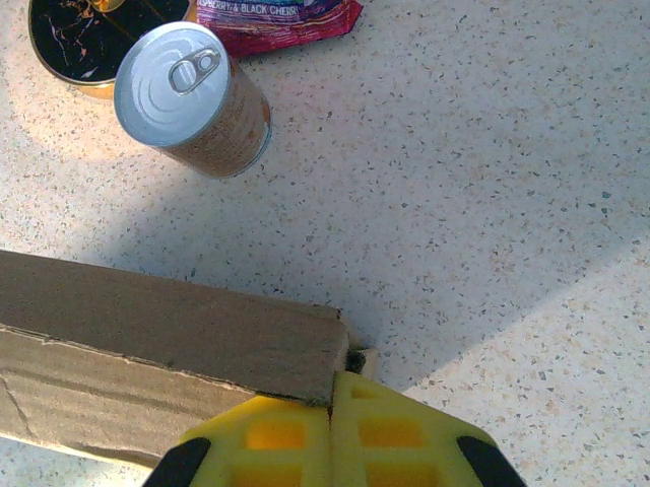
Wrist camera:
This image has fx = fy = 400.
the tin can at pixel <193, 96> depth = 22.0 centimetres
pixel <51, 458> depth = 28.0 centimetres
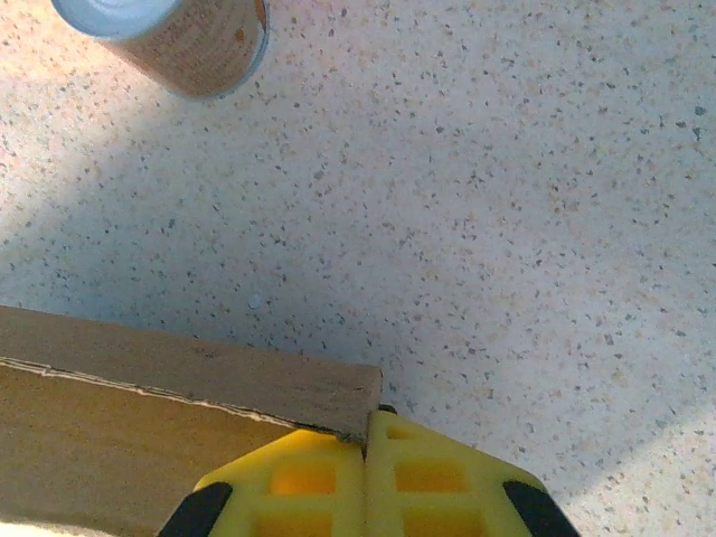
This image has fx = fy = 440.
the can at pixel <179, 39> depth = 18.5 centimetres
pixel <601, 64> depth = 19.5 centimetres
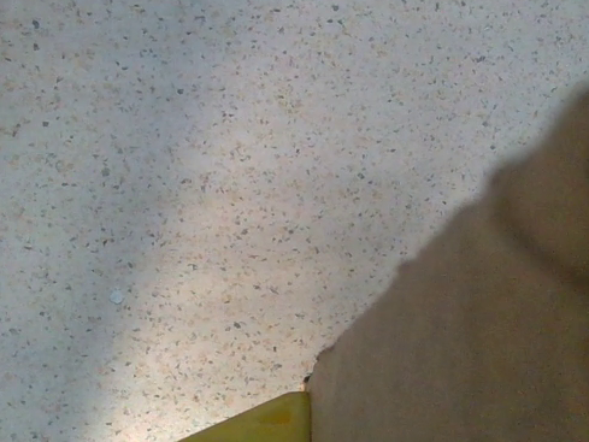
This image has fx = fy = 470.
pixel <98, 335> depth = 27.3 centimetres
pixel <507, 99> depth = 33.1 centimetres
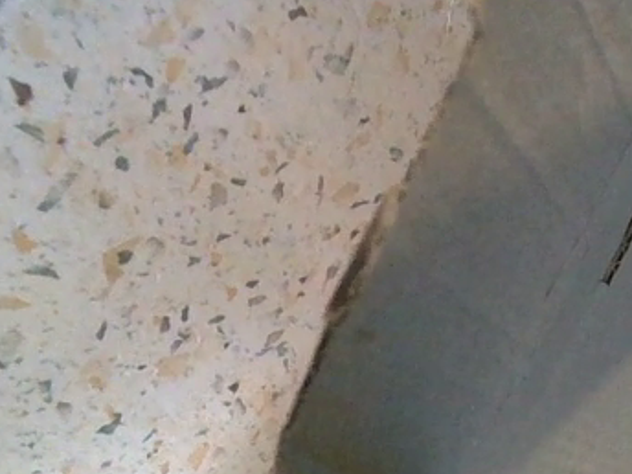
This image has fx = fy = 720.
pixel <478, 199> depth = 13.6 centimetres
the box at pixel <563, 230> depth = 16.3 centimetres
